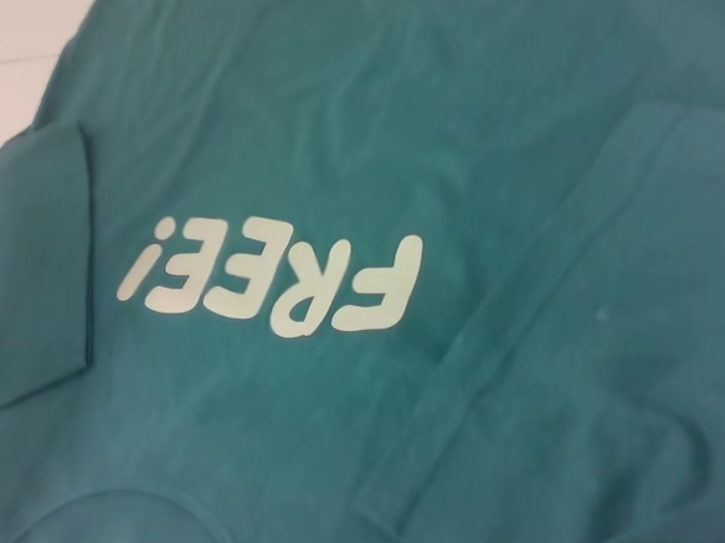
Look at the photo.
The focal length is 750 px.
Is point (250, 30) farther from the camera than the lettering at (260, 279)?
yes
